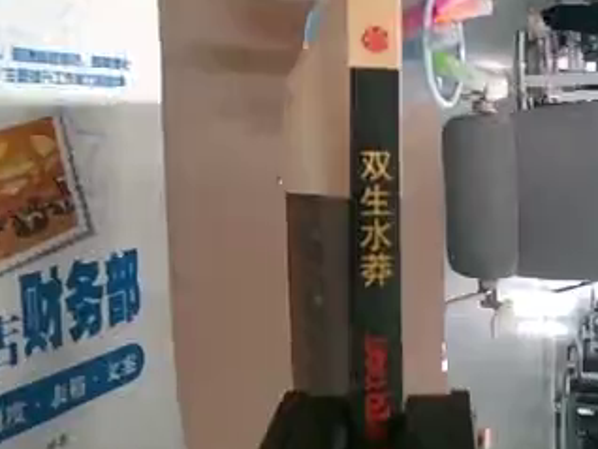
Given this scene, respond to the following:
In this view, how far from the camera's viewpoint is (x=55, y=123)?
0.277 metres

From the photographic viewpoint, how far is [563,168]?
5.430 ft

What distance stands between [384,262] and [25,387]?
18.4 centimetres

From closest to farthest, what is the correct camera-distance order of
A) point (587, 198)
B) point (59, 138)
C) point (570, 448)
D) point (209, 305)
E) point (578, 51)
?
point (59, 138), point (209, 305), point (587, 198), point (578, 51), point (570, 448)

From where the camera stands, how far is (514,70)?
4303 mm

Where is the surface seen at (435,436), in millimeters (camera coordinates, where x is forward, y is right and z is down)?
(126, 24, 37)

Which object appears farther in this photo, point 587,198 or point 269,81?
point 587,198

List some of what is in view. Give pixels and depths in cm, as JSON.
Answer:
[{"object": "book", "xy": [375, 211], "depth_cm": 13.1}]

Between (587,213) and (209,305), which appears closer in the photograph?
(209,305)

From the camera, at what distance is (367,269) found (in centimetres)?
13.1

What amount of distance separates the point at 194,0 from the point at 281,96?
0.334ft

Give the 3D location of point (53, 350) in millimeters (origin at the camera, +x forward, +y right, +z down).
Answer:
(281, -87, 45)

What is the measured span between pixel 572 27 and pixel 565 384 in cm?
310.9

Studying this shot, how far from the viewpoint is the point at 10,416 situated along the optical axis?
10.53 inches

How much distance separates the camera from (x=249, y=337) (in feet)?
1.560

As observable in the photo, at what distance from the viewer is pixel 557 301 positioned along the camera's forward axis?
5.855m

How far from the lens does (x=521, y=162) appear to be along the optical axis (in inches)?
66.76

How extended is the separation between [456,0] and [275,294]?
240 mm
